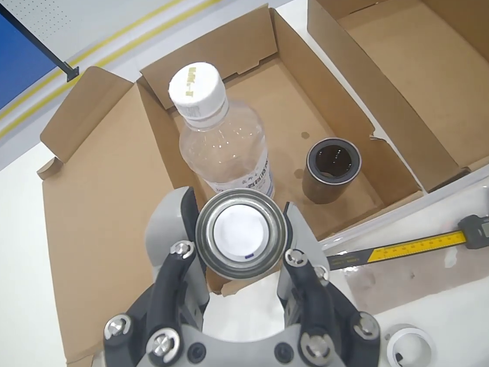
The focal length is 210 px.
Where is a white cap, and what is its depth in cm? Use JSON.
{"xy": [198, 91], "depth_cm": 10.7}
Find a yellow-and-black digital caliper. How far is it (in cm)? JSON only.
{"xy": [422, 242], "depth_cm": 21.7}
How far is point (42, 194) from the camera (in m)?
0.361
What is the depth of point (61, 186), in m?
0.344
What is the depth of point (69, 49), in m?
1.697
